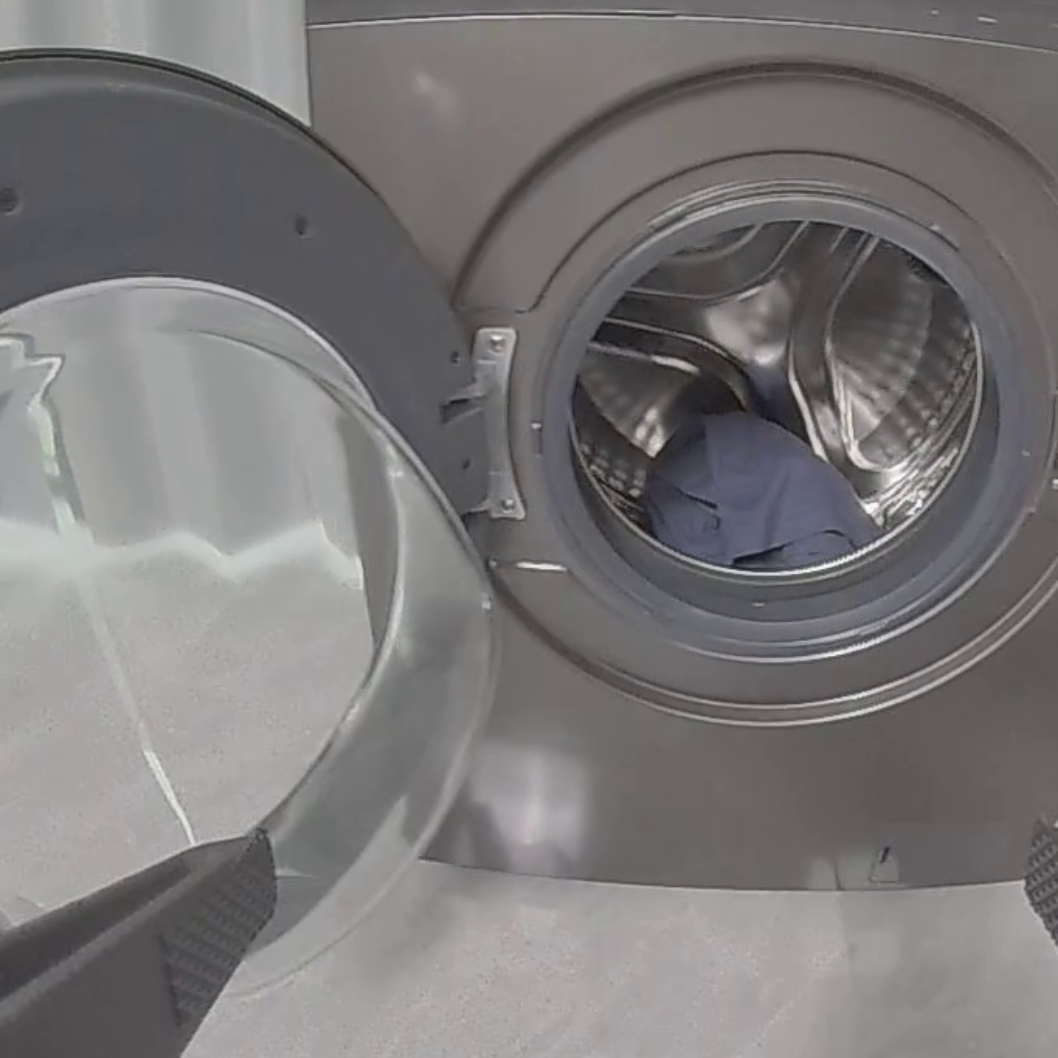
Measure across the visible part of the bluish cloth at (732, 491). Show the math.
True size ≈ 20.0 cm
Edge pixels: (646, 491), (854, 491)
Size in the image = 854 - 646 = 208 px
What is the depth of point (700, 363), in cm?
78.5
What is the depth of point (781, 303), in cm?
75.6
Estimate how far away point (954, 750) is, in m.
0.599
